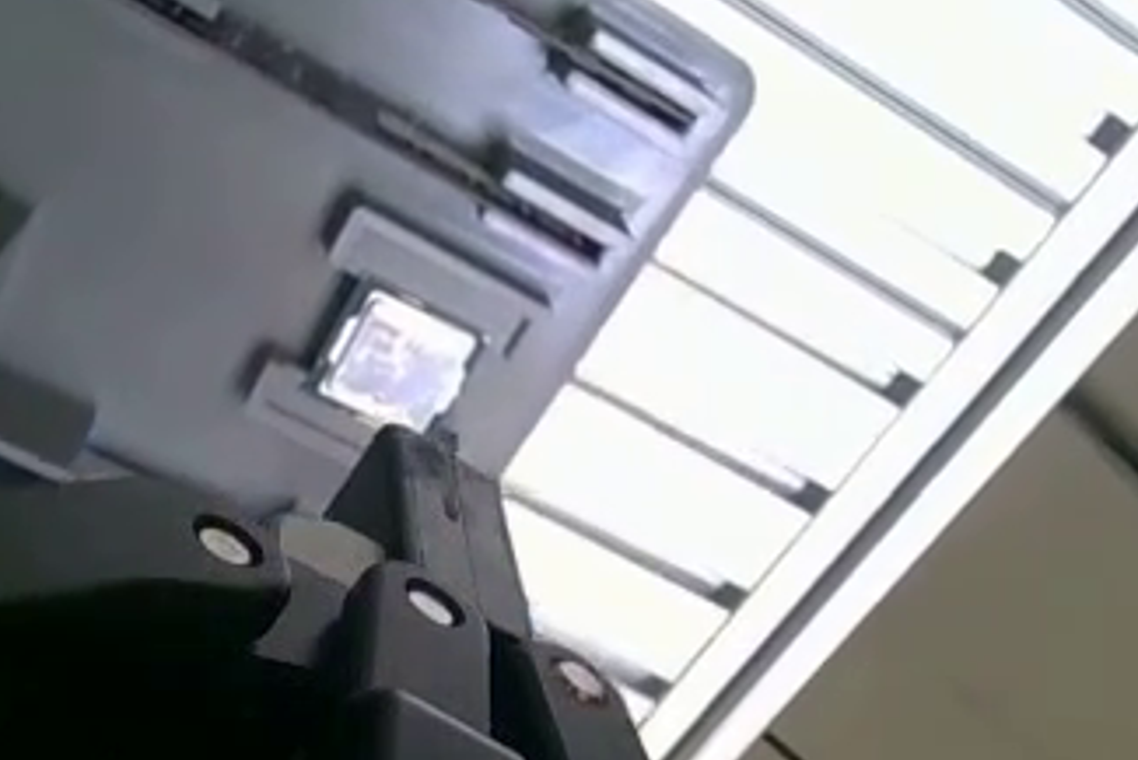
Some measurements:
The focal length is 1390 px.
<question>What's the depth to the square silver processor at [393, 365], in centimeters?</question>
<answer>35.8cm</answer>
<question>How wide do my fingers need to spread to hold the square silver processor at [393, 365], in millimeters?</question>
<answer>35mm</answer>
